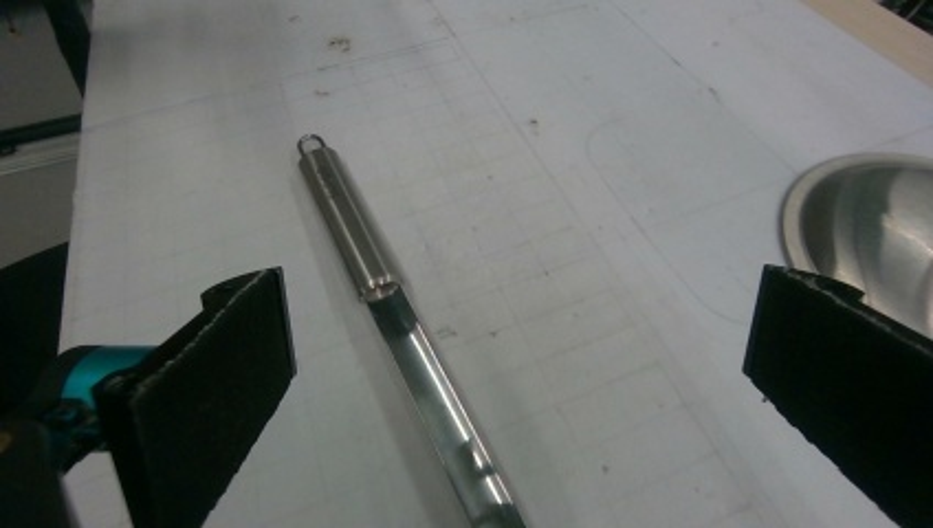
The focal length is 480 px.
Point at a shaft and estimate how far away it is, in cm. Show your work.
Position in the image: (441, 405)
Edge pixels: (388, 344), (421, 328)
Apparent size = sqrt((421 - 388)**2 + (344 - 328)**2) = 37 px
Actual size ~ 1.6 cm
Distance = focal length * actual size / apparent size = 480 * 1.6 / 37 = 20.8 cm
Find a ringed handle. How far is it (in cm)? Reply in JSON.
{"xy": [344, 216], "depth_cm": 23.1}
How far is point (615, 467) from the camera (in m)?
0.177
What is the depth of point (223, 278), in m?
0.229
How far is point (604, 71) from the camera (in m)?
0.313
